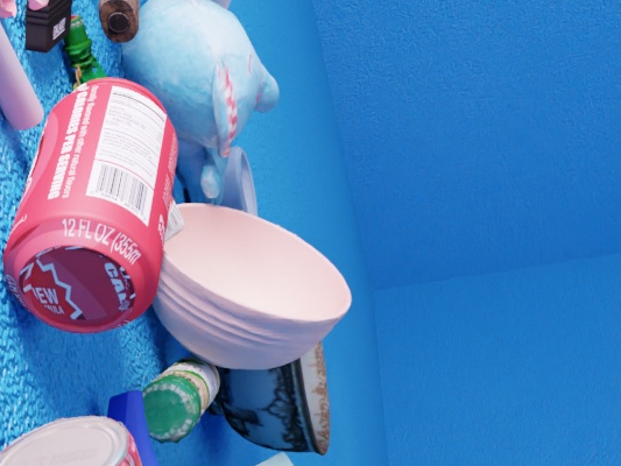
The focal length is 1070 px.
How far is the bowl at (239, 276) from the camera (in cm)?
77.1
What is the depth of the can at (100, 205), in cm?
55.2
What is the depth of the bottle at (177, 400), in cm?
73.4
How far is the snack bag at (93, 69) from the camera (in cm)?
68.1
